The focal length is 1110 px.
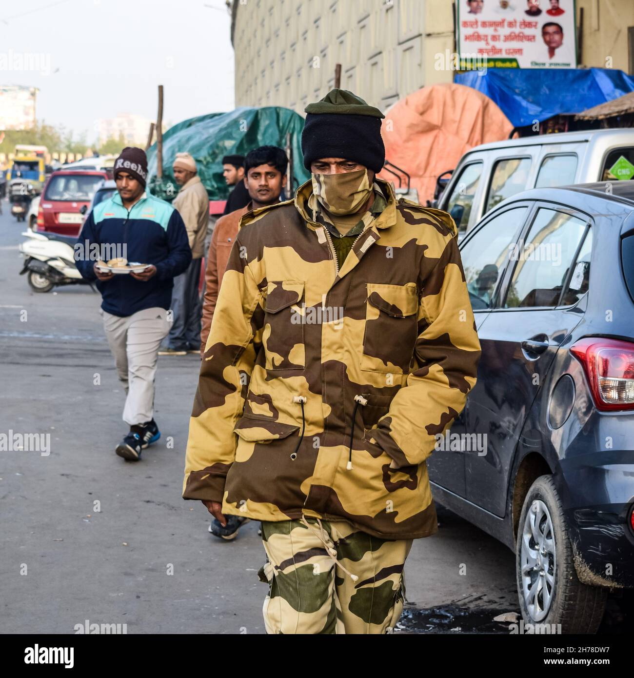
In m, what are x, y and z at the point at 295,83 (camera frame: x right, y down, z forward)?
(-0.78, -9.37, 40.59)

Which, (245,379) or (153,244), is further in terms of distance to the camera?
(153,244)

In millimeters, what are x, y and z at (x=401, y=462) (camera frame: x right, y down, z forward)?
(223, 328, 2938)

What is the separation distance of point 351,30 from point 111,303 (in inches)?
926

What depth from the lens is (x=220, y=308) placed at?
10.1ft

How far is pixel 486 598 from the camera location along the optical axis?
4867mm

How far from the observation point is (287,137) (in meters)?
16.3

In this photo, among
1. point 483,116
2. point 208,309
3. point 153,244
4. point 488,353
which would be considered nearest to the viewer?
point 488,353

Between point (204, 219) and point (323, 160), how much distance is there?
924 cm

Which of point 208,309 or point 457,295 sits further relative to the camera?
point 208,309

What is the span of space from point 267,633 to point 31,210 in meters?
26.5

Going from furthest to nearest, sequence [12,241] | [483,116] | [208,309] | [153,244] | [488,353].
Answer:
[12,241]
[483,116]
[153,244]
[208,309]
[488,353]

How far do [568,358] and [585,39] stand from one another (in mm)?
18062

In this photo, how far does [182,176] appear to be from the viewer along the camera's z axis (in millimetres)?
12117

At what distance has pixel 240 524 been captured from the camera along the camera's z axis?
5812mm

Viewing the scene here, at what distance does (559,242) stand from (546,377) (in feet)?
2.37

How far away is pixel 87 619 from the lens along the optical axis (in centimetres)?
448

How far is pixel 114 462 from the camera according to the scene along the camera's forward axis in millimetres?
7312

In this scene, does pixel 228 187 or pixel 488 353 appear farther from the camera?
pixel 228 187

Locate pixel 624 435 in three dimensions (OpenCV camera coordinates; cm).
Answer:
(100, 31, 362)

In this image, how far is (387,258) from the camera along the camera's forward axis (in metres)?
3.04

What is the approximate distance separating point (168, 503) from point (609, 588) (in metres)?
3.18

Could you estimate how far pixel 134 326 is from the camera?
727cm
